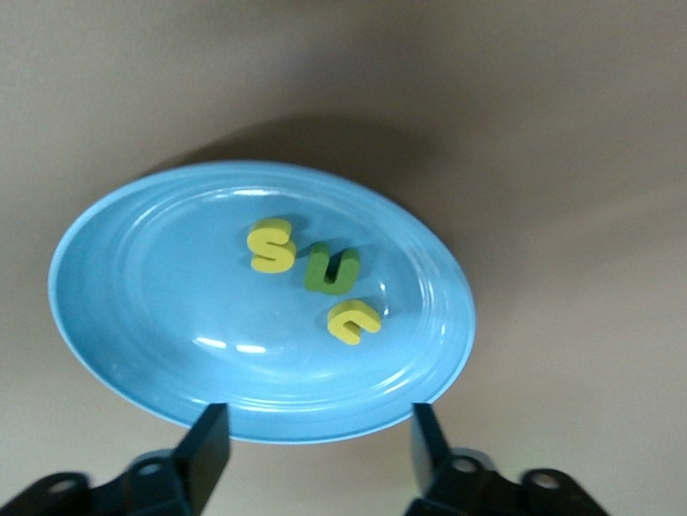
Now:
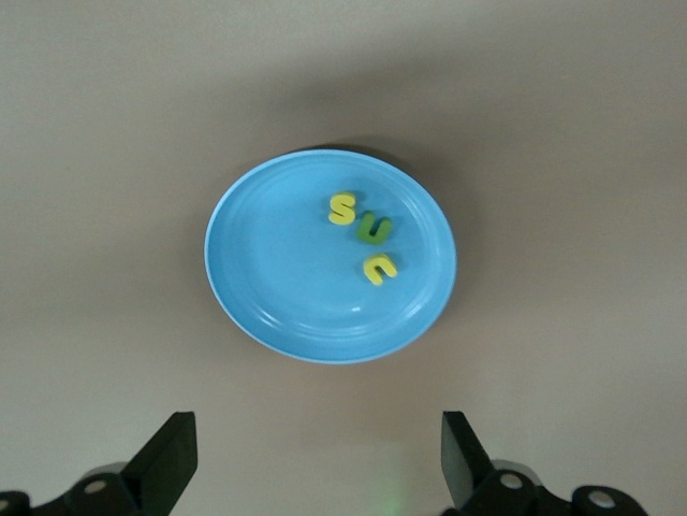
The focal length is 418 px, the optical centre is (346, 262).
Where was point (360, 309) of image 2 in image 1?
[332, 373]
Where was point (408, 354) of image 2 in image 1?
hidden
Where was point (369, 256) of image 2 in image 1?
[334, 307]
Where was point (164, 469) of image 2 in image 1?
on the gripper
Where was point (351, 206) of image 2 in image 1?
[285, 244]
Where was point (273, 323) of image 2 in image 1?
[210, 402]
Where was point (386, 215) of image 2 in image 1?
[350, 245]
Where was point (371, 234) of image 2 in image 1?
[330, 280]
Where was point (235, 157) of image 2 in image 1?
[65, 182]
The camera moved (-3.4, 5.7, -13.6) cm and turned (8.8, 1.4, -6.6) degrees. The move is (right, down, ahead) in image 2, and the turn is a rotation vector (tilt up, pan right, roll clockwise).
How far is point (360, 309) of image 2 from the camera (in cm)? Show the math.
In image 1: (332, 373)
Lens distortion: small
Without the rotation = (332, 373) rotated by (-8.8, -1.4, 6.6) degrees = (303, 442)
Parallax in y = 442 - 309 = 133 px
Pixels from centre = 442 - 262 = 180 px
Depth = (focal length * move down - pixels from centre * move ahead) / parallax = (418 * 5.7 - 180 * (-13.6)) / 133 = (2382.6 - (-2448)) / 133 = 4830.6 / 133 = 36.3 cm
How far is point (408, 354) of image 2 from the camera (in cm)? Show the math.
In image 1: hidden, so can't triangulate
Estimated depth: about 40.1 cm
